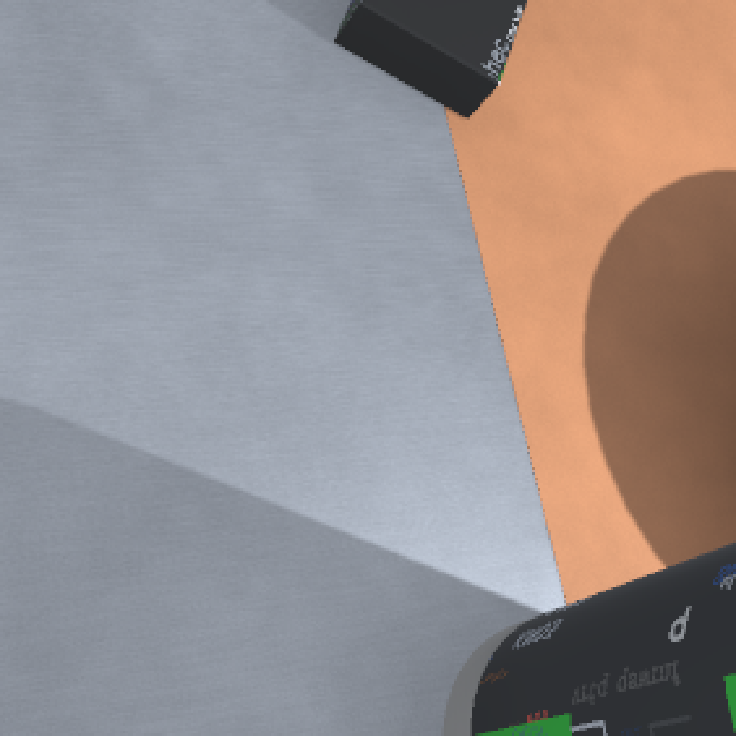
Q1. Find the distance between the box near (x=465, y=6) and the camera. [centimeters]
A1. Looks like 38.2 cm.

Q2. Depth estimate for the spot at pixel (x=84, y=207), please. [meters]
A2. Around 0.328 m.

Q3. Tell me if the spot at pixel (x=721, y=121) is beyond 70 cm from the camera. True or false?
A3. false

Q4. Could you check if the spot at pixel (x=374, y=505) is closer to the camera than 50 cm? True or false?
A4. true

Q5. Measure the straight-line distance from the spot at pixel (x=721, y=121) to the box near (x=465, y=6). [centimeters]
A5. That's roughly 11.2 cm.

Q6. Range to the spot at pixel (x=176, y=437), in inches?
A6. Depth: 12.4 in.

